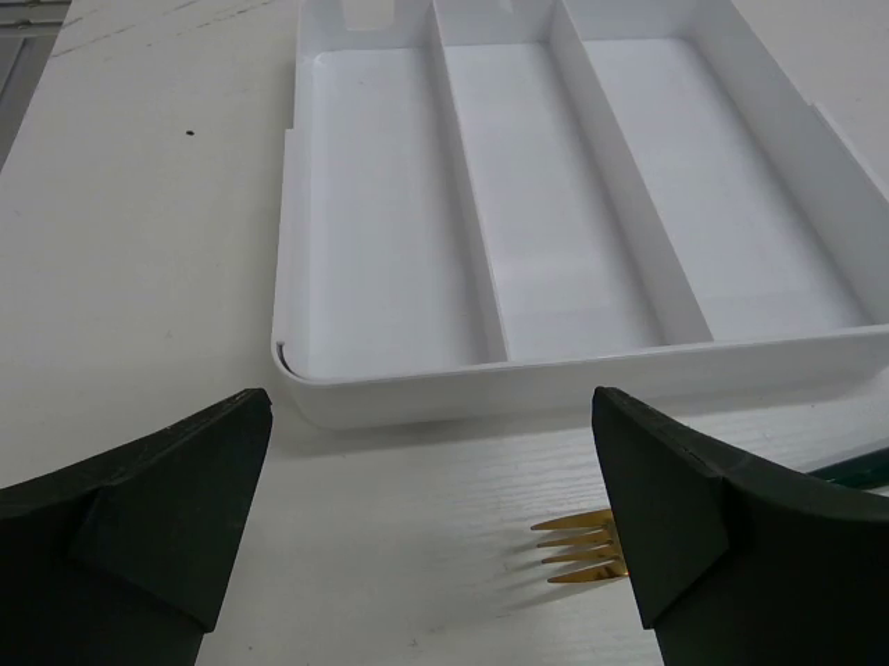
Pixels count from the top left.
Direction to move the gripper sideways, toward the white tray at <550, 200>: right.
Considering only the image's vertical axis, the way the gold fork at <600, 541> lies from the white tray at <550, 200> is down.
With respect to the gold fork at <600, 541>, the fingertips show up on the left side of the frame.
